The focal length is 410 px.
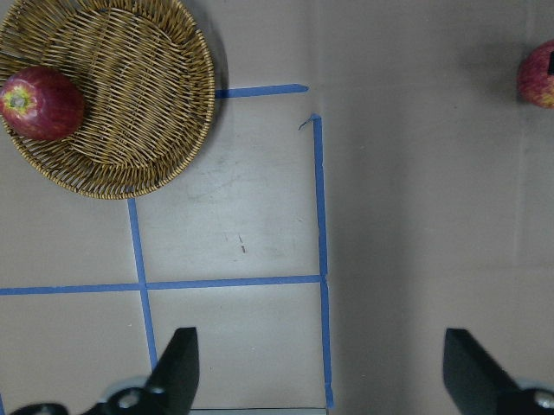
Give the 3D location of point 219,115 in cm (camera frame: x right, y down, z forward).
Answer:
(-7.8, -11.0, 48.3)

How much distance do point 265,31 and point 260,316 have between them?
14.00 inches

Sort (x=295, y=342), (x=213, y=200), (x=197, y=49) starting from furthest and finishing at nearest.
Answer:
(x=295, y=342) > (x=213, y=200) > (x=197, y=49)

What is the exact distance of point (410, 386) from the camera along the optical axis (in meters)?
0.556

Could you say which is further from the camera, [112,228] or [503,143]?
[112,228]

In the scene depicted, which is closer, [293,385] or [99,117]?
[99,117]

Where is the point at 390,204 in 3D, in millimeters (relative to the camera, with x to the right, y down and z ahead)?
(131, -3, 498)

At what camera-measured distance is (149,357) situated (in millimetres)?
564

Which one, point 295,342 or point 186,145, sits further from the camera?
point 295,342

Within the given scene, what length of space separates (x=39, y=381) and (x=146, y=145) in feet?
1.277

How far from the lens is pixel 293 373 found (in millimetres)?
559

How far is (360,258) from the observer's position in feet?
1.693

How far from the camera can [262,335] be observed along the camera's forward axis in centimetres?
54.7

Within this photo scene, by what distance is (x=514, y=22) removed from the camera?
44.4 centimetres

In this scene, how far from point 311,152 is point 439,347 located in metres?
0.314

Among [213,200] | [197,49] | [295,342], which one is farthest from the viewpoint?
[295,342]

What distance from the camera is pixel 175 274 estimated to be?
0.533 meters

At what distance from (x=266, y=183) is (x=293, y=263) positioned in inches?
4.31

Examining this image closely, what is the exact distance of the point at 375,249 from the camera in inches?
20.16

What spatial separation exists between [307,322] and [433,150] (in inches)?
10.75

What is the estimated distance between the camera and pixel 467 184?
0.488 metres

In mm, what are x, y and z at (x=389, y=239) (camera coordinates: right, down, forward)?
(132, 40, 508)

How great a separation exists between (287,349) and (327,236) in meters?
0.170
